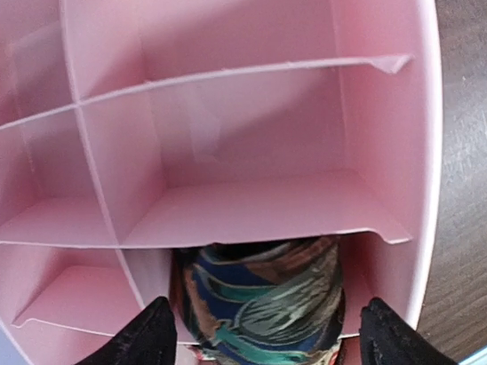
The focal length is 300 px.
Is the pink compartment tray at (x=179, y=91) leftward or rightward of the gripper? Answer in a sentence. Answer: The lateral correction needed for the pink compartment tray at (x=179, y=91) is to the left.
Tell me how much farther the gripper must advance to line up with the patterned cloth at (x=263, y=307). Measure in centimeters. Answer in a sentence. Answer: The along-axis distance from the fingertips to the patterned cloth at (x=263, y=307) works out to 0.6 cm.
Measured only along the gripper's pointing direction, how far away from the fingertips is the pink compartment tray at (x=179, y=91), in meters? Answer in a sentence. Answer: The remaining forward travel before the fingers are even with the pink compartment tray at (x=179, y=91) is 0.091 m.
